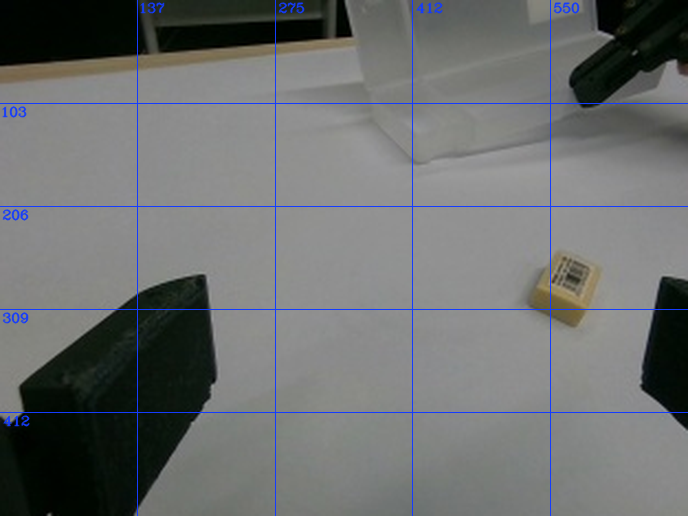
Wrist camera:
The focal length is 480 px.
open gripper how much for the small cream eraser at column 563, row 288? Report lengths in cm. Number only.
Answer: 2.3
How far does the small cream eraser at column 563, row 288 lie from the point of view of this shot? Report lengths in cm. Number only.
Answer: 20.9
